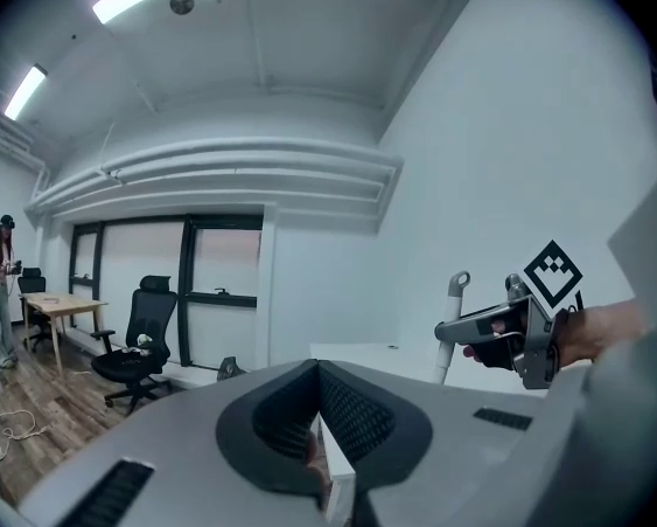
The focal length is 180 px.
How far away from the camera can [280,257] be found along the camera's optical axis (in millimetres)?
1535

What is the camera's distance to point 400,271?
1211mm

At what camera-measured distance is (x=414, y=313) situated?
3.275 ft

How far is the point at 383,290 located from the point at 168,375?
7.605 ft

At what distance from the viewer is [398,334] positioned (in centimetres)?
113.9

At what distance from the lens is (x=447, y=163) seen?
78.3 cm

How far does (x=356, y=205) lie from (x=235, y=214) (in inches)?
49.73

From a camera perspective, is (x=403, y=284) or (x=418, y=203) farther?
(x=403, y=284)

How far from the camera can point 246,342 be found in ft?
5.451

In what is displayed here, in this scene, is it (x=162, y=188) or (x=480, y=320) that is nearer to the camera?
(x=480, y=320)

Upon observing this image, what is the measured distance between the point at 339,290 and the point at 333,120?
1765 mm

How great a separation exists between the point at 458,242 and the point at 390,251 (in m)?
0.669

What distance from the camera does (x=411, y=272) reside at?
1090 mm

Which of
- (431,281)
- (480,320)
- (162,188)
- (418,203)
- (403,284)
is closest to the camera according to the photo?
(480,320)

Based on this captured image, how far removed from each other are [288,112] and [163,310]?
233.8cm

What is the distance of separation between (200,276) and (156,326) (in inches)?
27.78

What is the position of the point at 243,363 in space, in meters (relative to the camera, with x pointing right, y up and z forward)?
(-0.920, -1.092, 1.631)

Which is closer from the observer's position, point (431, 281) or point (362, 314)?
point (431, 281)

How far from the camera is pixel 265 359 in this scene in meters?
1.411

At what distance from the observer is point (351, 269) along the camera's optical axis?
1619 millimetres

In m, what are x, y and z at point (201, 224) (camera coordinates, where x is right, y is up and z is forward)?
(-1.386, 0.441, 1.662)

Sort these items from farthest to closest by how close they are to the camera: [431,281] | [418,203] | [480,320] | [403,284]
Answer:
[403,284] > [418,203] > [431,281] > [480,320]

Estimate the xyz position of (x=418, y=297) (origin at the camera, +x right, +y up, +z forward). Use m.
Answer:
(0.538, -0.197, 0.991)
